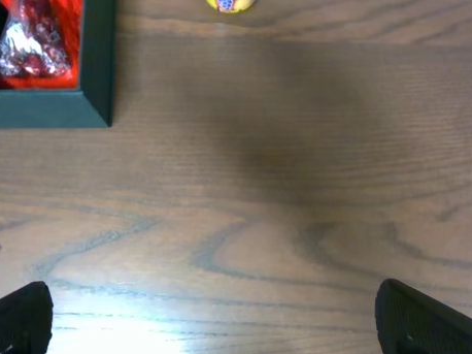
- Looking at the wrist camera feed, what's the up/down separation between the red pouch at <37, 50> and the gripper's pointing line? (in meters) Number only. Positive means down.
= -0.058
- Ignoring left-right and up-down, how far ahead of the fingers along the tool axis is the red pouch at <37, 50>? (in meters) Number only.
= 0.222
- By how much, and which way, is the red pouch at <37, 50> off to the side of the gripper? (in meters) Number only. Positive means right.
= -0.143
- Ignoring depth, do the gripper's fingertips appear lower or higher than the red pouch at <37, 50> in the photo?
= lower
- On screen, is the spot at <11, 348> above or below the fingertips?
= below
